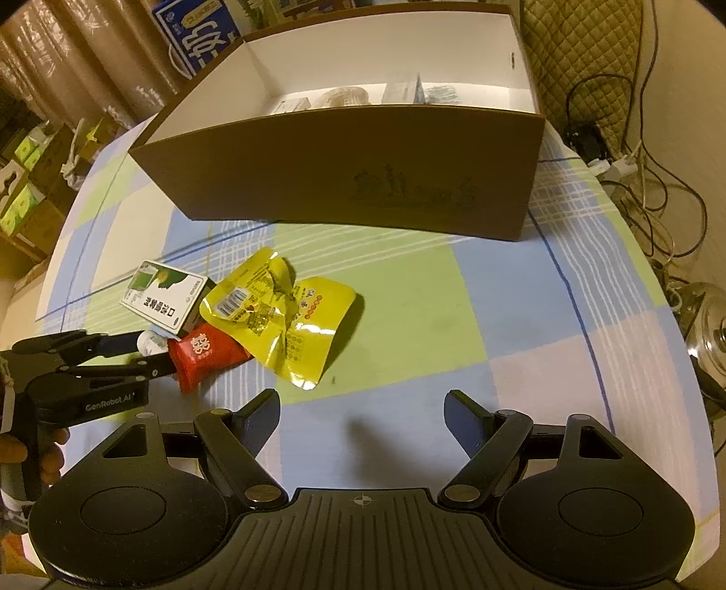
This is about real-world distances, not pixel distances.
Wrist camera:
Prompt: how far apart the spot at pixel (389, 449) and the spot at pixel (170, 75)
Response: 172.4 cm

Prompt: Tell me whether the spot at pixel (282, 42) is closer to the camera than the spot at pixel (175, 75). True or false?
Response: true

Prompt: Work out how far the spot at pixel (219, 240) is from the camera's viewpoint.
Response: 31.9 cm

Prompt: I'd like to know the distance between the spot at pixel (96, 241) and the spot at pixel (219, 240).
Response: 27.9 cm

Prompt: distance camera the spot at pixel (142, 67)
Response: 101.8 cm

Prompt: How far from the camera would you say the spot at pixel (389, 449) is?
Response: 20.1 cm

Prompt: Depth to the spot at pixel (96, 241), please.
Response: 39.6 cm

